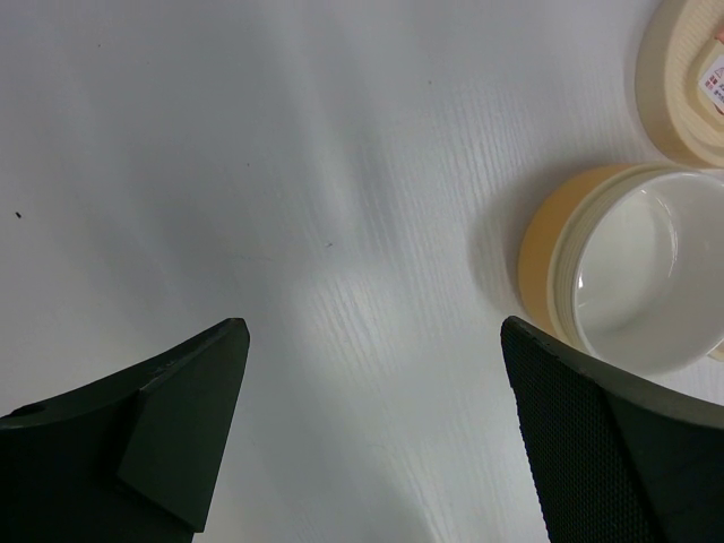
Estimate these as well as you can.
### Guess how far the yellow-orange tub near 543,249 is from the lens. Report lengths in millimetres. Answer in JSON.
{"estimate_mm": 234}

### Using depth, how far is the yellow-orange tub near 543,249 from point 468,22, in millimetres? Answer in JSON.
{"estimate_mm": 124}

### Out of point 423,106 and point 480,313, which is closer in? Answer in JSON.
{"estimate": "point 423,106"}

